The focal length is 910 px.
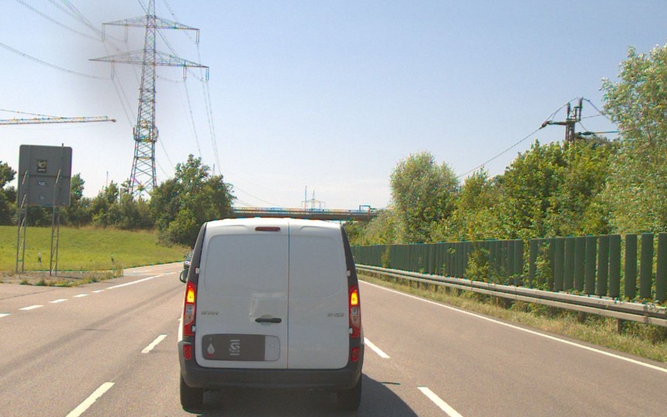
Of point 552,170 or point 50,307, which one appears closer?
point 50,307

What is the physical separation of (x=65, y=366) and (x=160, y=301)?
14.8 metres

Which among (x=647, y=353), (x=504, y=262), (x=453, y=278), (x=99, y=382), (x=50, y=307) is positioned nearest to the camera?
(x=99, y=382)

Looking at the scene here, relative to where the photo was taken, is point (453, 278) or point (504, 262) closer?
point (504, 262)

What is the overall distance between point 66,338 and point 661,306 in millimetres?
9543

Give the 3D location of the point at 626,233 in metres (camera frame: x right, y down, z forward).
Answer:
(6.80, 0.55, 21.54)

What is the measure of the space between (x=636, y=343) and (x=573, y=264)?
5.46 m

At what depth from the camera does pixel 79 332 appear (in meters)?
15.9

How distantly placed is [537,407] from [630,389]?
1964 millimetres

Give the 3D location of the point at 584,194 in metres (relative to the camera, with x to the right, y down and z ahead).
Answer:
(7.47, -0.40, 27.58)

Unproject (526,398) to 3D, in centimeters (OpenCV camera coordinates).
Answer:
(203, 191, 967)

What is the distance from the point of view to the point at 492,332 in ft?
59.6

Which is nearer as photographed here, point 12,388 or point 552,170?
point 12,388

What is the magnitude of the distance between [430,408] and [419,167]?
1880 inches

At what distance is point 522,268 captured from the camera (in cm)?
2484

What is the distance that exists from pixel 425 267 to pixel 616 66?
1622 centimetres

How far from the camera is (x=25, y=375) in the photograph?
408 inches

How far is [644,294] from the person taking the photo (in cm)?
1685

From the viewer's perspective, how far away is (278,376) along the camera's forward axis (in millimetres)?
8140

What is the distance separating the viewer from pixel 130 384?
10087 mm

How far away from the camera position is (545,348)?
49.6ft

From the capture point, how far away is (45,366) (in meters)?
11.3

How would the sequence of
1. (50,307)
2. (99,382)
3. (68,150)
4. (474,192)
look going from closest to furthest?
(99,382)
(50,307)
(68,150)
(474,192)
